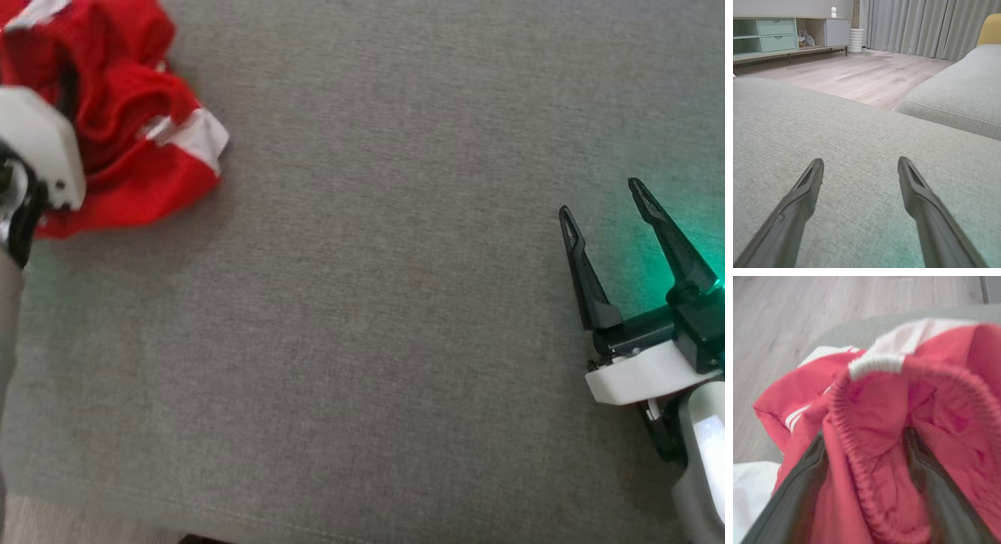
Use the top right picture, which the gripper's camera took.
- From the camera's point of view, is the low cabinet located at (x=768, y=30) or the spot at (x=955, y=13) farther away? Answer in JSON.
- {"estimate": "spot at (x=955, y=13)"}
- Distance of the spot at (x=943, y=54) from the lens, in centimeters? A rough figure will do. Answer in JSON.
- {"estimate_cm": 320}
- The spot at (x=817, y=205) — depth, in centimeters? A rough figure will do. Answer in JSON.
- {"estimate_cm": 12}
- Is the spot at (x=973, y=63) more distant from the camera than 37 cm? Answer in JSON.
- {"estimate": true}
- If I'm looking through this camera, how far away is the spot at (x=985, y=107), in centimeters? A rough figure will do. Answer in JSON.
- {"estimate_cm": 41}
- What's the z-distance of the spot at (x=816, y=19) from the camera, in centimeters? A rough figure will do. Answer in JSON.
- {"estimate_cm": 242}
